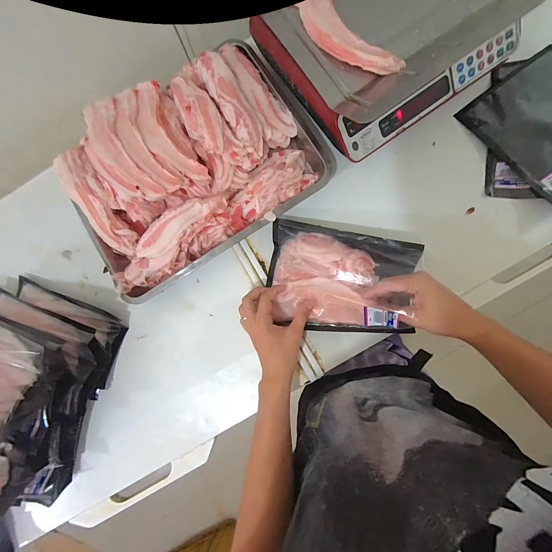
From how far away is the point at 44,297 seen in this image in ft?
1.758

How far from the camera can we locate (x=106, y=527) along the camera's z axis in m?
1.473

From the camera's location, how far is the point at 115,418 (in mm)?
516

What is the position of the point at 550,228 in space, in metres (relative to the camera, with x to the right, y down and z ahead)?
(0.452, -0.078, 0.457)

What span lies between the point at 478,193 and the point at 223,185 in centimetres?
44.8

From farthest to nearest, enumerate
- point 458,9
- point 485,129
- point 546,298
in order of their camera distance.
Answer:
point 546,298, point 485,129, point 458,9

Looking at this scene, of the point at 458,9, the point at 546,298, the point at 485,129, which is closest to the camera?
the point at 458,9

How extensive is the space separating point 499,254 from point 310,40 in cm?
46.2

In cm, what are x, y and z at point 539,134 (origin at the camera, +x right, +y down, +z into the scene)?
(44.2, -23.7, 46.5)

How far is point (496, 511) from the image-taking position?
19.2 centimetres

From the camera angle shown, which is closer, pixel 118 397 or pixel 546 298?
pixel 118 397

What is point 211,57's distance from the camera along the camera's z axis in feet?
1.536

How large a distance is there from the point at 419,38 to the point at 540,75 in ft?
0.820

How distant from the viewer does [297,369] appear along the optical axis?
0.493 meters

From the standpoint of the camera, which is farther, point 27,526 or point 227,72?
point 27,526

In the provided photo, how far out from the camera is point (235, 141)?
1.553 ft

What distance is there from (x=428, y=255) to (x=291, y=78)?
0.390 metres

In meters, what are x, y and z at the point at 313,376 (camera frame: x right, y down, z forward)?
(0.067, 0.180, 0.494)

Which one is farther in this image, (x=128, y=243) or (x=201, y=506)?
(x=201, y=506)

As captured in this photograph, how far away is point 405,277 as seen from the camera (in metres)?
0.408

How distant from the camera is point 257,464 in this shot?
391 mm

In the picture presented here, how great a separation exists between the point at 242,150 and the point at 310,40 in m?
0.189

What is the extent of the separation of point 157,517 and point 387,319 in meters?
1.743
